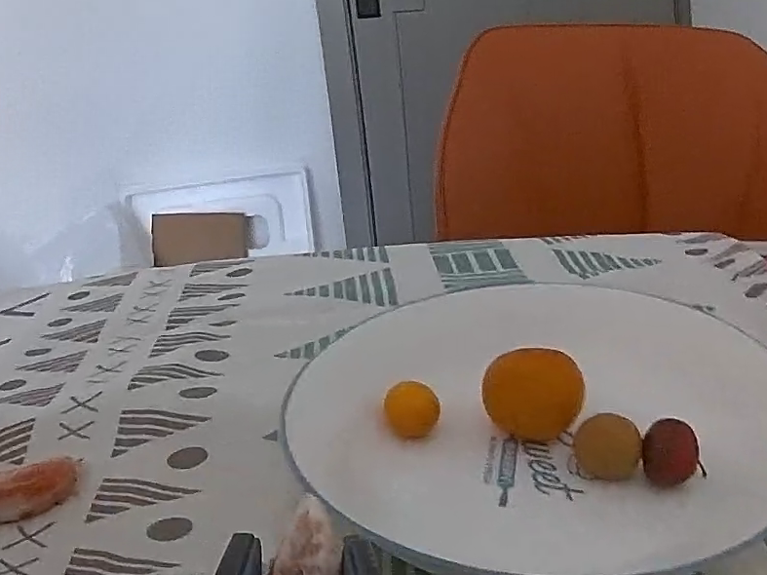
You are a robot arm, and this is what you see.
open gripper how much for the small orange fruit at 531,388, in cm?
4.2 centimeters
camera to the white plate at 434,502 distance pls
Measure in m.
0.270 meters
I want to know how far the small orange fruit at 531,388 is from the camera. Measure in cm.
27.9 centimeters
